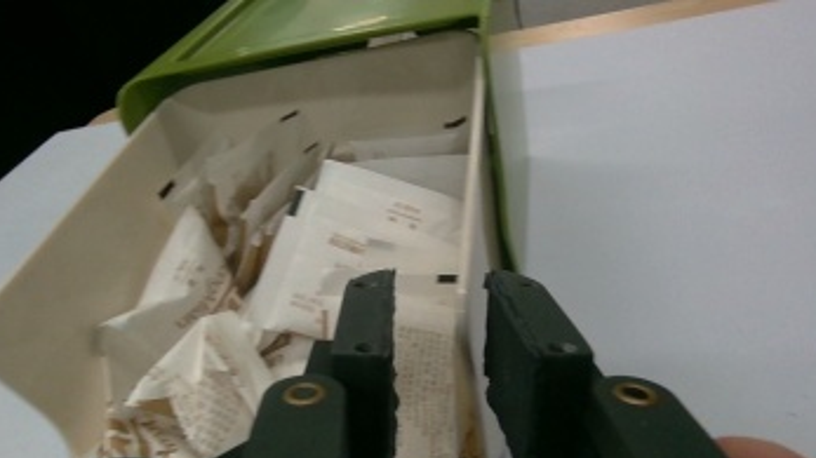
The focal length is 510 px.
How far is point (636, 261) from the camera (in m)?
0.238
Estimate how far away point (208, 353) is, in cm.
15.8
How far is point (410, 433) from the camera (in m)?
0.153
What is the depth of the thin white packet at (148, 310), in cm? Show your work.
Physical size ≈ 5.5 cm
Opposite edges: (102, 351), (218, 250)
Apparent size = √((218 - 102)² + (351 - 250)²) = 154 px
Depth = focal length · physical size / apparent size = 510 · 5.5 / 154 = 18.2 cm
